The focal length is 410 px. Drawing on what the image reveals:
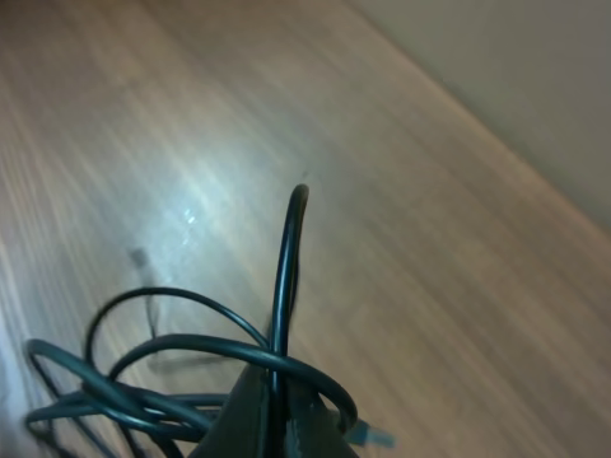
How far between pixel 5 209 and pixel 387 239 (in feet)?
1.40

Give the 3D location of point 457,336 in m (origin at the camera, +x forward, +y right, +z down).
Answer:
(0.433, 0.155, 0.110)

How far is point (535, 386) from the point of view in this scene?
41.9 cm

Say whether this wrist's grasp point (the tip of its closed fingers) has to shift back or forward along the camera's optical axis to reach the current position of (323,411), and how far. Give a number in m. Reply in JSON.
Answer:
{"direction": "back", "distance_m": 0.025}

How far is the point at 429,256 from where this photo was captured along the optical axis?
470 millimetres

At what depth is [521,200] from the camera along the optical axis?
520 millimetres

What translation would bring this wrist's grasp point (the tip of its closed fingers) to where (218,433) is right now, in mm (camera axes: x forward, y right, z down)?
(-34, -6, -4)

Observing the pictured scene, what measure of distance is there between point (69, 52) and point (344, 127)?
0.39 meters

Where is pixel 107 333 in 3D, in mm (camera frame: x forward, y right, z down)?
(387, -192, 102)

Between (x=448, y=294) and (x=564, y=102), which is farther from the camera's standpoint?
(x=564, y=102)

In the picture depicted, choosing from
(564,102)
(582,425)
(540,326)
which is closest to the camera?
(582,425)

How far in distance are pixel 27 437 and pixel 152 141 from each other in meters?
0.33

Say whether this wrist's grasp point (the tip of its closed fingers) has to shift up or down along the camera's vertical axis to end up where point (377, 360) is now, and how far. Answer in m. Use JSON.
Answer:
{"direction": "down", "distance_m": 0.095}

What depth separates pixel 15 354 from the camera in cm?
36.8

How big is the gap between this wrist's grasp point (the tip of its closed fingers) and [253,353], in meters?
0.01

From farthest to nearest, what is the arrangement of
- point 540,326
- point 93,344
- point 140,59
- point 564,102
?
1. point 140,59
2. point 564,102
3. point 540,326
4. point 93,344

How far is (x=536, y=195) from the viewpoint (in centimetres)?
52.7

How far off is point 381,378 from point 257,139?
12.20 inches

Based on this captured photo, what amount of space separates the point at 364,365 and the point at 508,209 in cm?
26.5

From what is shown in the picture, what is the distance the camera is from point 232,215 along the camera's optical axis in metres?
0.46

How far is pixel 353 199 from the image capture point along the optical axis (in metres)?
0.49

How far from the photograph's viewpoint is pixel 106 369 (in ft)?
1.22

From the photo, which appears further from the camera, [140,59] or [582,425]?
[140,59]

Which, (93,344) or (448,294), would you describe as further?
(448,294)

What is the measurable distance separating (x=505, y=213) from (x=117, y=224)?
45.1cm

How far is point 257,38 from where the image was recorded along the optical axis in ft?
1.97

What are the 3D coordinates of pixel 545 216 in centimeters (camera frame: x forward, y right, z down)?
(51.3, 28.7, -1.5)
